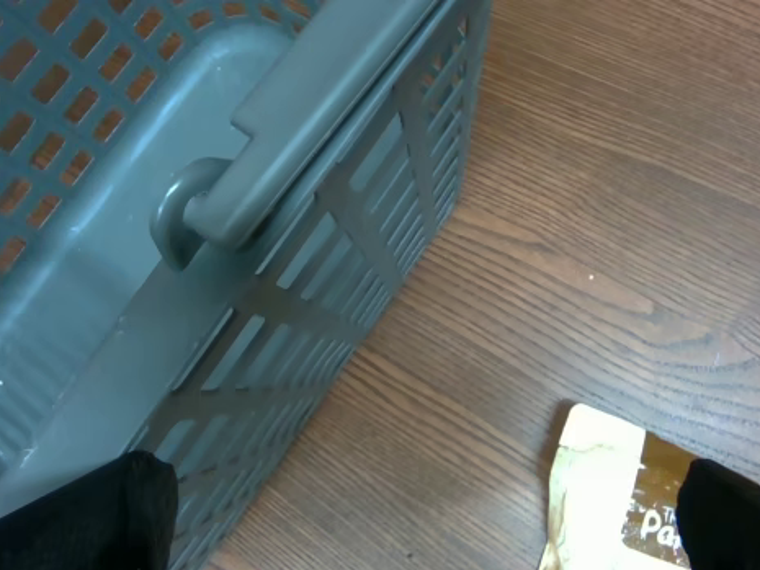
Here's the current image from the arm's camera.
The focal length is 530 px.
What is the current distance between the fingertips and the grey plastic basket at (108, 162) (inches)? 15.1 inches
